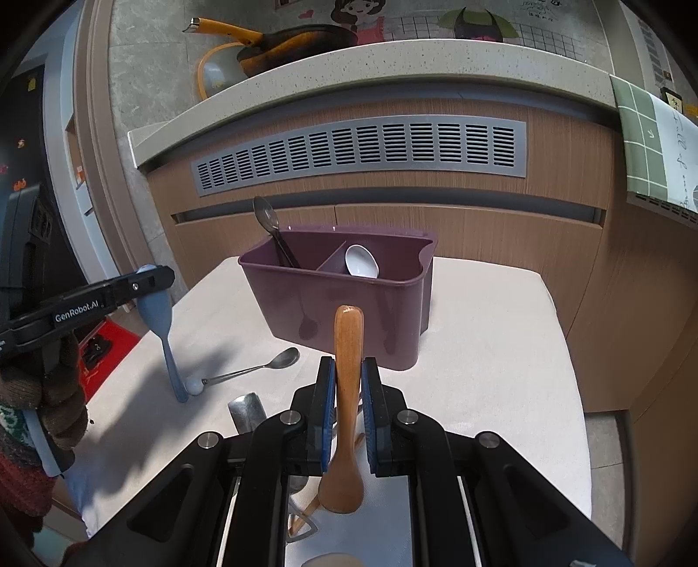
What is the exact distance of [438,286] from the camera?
347 mm

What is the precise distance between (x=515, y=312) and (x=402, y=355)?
0.549ft

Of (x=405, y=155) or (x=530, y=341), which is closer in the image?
(x=530, y=341)

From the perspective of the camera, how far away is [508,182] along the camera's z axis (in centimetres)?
29.5

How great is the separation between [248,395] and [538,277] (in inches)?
16.40

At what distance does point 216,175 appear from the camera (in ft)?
1.444

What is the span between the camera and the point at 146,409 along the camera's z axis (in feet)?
0.761

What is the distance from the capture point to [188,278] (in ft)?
2.180

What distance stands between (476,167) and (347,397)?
0.336m

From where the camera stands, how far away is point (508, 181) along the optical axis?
11.59 inches

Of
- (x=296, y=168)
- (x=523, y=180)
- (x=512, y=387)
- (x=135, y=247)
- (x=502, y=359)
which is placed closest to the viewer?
(x=512, y=387)

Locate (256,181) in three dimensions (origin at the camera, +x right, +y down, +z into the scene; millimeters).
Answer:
(-160, -202, 424)

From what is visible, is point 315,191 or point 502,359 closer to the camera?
point 502,359

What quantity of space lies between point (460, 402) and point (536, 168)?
0.315m

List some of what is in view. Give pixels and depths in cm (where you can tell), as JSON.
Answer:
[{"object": "white-clothed table", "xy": [480, 349], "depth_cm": 25.1}, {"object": "white spoon", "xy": [361, 261], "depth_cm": 26.7}, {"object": "dark metal spoon", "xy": [266, 218], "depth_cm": 29.8}, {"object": "purple caddy", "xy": [314, 304], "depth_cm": 24.2}, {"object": "wooden spoon", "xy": [348, 345], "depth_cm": 11.6}, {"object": "flat metal utensil", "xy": [247, 408]}]

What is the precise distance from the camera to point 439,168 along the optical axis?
1.052ft

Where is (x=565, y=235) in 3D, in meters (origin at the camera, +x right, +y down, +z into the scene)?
(0.327, -0.090, 0.297)

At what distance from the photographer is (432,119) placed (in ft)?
0.932
